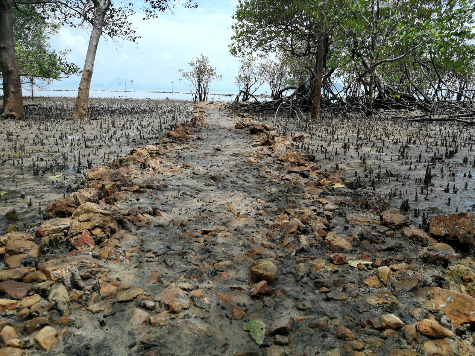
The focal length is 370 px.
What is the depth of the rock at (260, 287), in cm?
177.4
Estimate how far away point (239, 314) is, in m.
1.573
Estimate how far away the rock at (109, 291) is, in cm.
152.7
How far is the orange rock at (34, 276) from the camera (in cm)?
177.2
